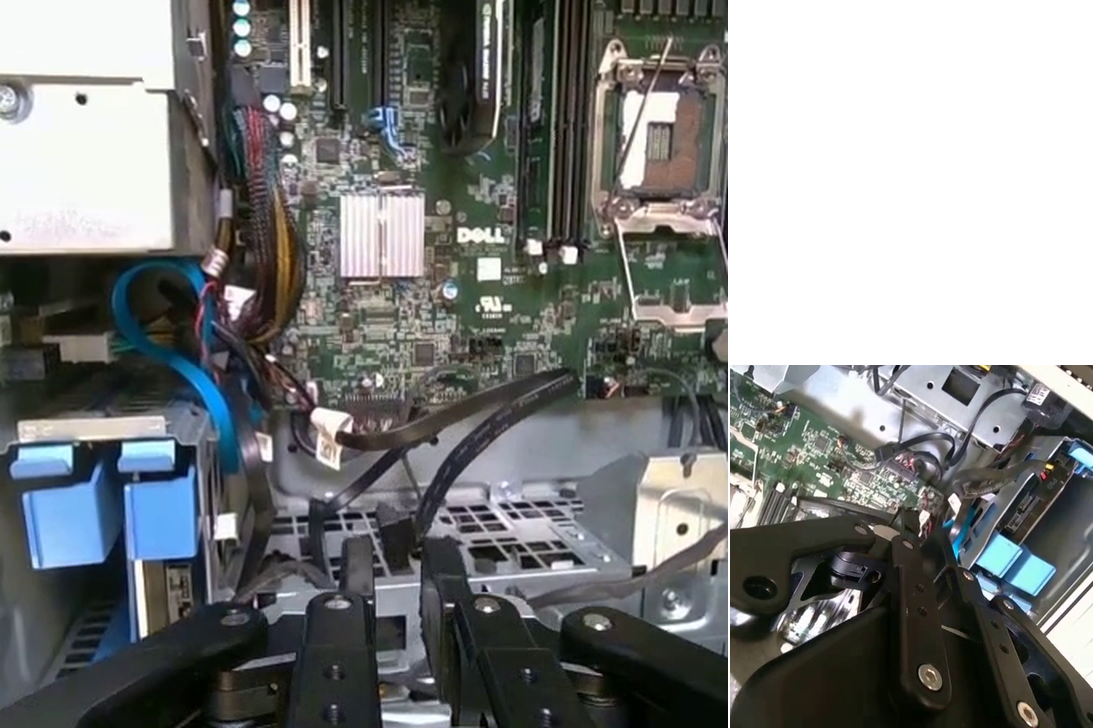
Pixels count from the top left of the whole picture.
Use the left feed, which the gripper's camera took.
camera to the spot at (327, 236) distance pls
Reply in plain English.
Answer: I'd estimate 32.4 centimetres.
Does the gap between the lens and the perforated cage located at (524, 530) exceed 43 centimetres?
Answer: No
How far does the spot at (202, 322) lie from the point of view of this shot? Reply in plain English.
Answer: The spot at (202, 322) sits about 23.4 centimetres away.
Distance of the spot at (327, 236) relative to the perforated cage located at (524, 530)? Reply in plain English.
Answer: Estimated: 18.5 centimetres.
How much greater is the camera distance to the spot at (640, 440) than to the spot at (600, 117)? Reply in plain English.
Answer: by 5.4 centimetres
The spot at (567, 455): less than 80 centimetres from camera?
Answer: Yes
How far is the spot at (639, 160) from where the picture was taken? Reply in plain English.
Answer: 34.3 centimetres from the camera.
